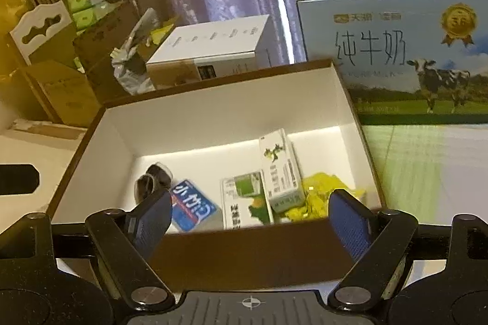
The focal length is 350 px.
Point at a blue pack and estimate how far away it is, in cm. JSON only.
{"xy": [190, 207], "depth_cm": 41.1}
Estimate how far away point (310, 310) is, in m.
0.054
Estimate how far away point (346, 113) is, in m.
0.421
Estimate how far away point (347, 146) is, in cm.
44.9
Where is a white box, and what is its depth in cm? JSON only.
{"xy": [198, 51], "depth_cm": 52.1}
